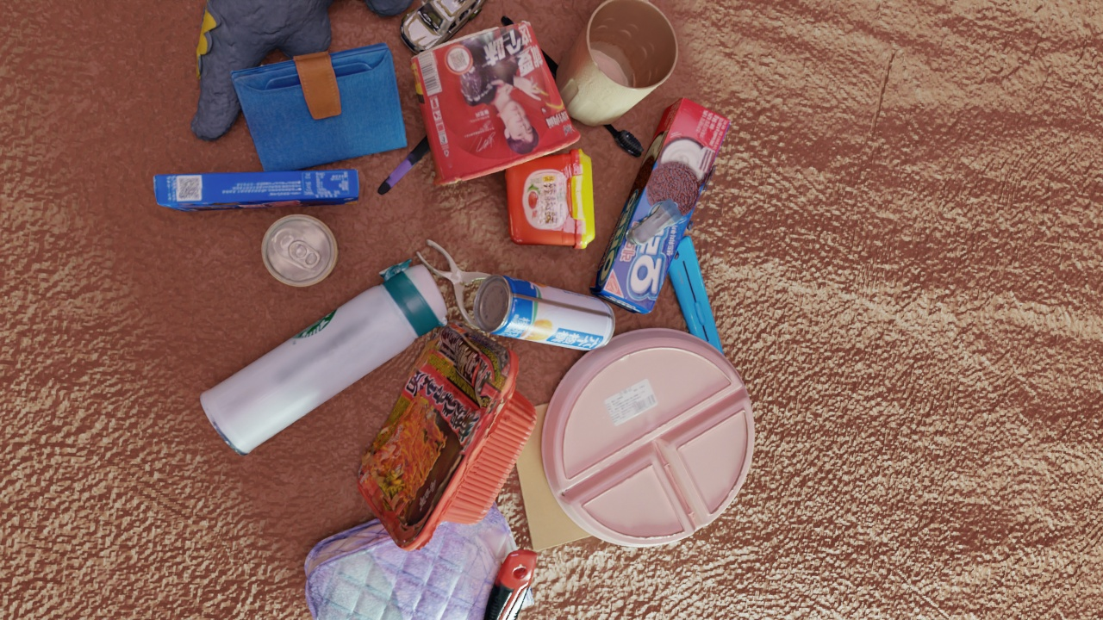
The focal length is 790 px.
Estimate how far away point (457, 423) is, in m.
0.661
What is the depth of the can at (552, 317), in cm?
73.6
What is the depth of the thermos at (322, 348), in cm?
71.0
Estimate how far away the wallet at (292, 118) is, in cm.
68.6
